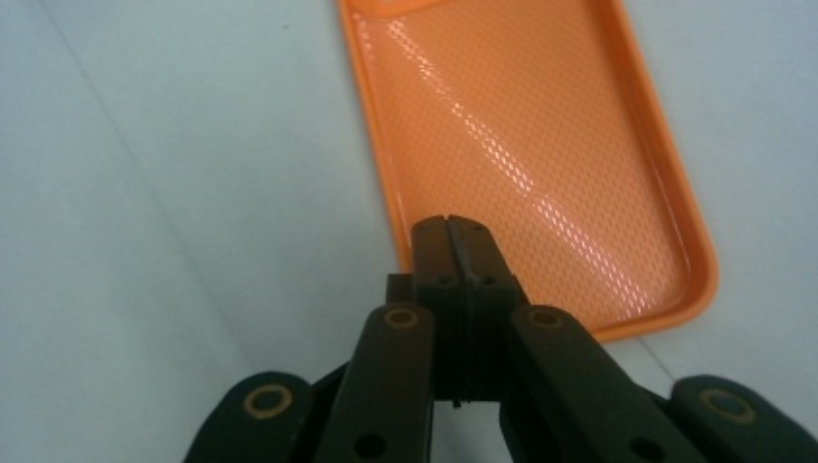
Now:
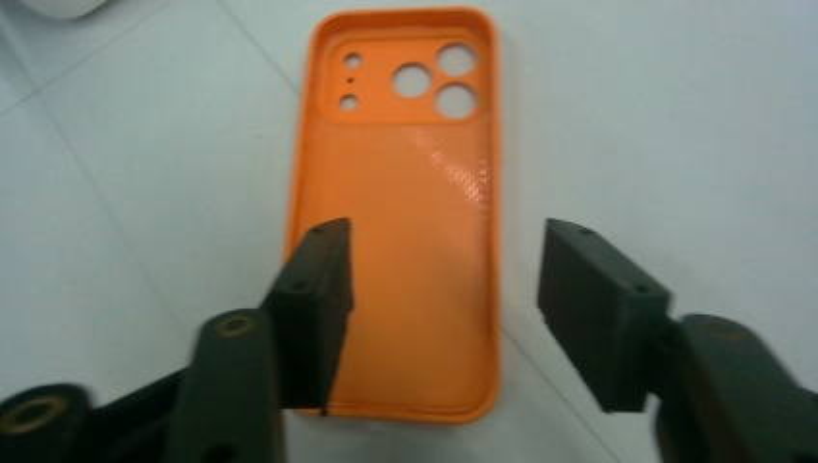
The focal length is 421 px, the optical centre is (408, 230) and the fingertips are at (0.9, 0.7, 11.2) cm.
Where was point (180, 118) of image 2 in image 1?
[192, 6]
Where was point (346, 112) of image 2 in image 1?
[391, 4]
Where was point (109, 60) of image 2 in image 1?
out of view
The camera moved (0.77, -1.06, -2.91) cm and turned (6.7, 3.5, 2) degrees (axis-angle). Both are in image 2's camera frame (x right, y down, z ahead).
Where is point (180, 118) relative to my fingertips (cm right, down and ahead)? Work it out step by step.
In image 1: (192, 6)
Lens distortion: small
With the camera's turn undone = (192, 6) rotated by (-6.7, -3.5, -2) degrees = (164, 67)
Disparity in y = 67 - 118 = -51 px
Pixels from centre = 67 - 230 = -163 px
Depth = (focal length × move down - pixels from centre × move ahead) / disparity = (421 × (-1.06) - (-163) × (-2.91)) / (-51) = (-446.26 - 474.33) / (-51) = -920.59 / (-51) = 18.1 cm
Right of the camera = (x - centre x) × depth / focal length = (180 - 408) × 18.1 / 421 = -9.8 cm
Down from the camera = (y - centre y) × depth / focal length = (118 - 230) × 18.1 / 421 = -4.8 cm
From the fingertips = (right, down, depth) - fingertips = (-9.8, -4.8, 18.1) - (0.9, 0.7, 11.2) = (-10.7, -5.5, 6.9) cm
Would closing now pinch that exact spot? no
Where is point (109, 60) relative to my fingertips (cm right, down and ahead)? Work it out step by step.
In image 1: out of view, so can't triangulate
Depth by eye ≈ 19.4 cm
Right of the camera ≈ -14.0 cm
Down from the camera ≈ -7.9 cm
From the fingertips = (right, down, depth) - fingertips = (-14.0, -7.9, 19.4) - (0.9, 0.7, 11.2) = (-14.9, -8.6, 8.2) cm
Would closing now pinch that exact spot? no
